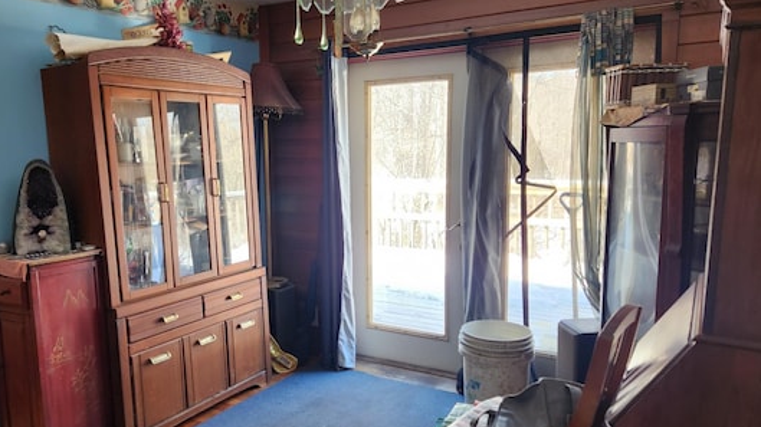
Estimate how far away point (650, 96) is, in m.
1.949
